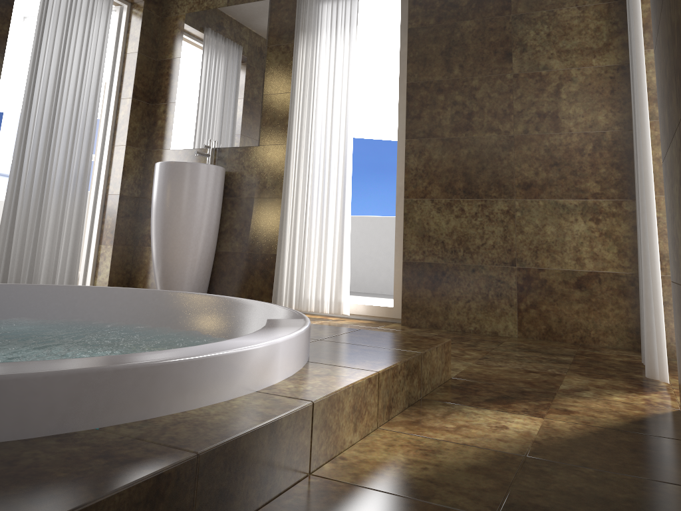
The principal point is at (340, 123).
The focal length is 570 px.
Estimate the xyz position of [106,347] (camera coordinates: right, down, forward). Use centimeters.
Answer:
(-71, 68, 174)

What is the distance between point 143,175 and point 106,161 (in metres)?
0.29

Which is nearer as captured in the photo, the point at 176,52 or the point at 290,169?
the point at 290,169

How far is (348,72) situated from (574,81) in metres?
1.35

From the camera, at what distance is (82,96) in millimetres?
3819

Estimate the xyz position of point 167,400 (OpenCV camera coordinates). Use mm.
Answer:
(-287, 460, 955)

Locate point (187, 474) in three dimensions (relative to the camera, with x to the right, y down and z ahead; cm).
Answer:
(-20, 47, 76)

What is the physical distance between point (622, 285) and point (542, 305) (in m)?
0.40

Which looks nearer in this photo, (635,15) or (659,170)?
(635,15)

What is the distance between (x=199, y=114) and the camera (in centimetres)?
420

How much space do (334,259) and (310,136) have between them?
79 cm

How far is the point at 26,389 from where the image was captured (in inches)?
32.2

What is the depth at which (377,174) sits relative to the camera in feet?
60.3

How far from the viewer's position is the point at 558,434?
1364 millimetres

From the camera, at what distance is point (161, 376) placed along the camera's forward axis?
0.95 m

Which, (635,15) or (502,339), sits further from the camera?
(502,339)

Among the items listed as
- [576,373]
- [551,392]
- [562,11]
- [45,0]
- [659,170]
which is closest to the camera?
[551,392]

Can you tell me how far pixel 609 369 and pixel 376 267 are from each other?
3.95 m

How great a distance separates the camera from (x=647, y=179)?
2.07 m

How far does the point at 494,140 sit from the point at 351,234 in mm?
3313

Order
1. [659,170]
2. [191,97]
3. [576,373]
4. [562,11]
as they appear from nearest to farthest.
[576,373] < [659,170] < [562,11] < [191,97]

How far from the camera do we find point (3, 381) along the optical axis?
0.80 metres

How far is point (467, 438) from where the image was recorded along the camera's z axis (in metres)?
1.30
